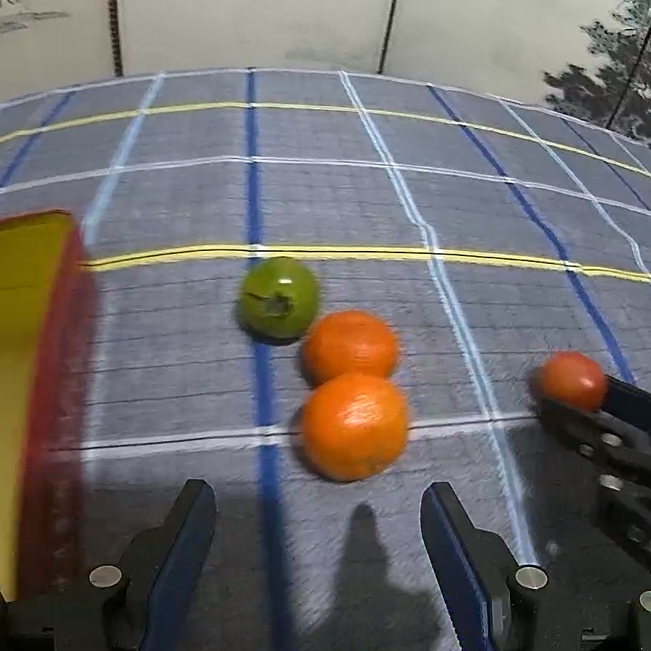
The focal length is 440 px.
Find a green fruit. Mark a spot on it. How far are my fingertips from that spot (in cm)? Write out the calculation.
Where the fingertips would meet: at (314, 488), depth ≈ 13.1 cm
Green fruit: at (279, 289), depth ≈ 18.2 cm
Ahead = object depth − fingertip depth = 18.2 − 13.1 = 5.1 cm
Right of the fingertips ≈ -1.4 cm
Down from the fingertips ≈ -6.9 cm
Total distance = √(ahead² + right² + down²) = √(5.1² + (-1.4)² + (-6.9)²) = 8.7 cm
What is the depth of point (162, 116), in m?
0.331
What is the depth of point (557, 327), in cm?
23.3
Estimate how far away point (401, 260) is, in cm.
24.6
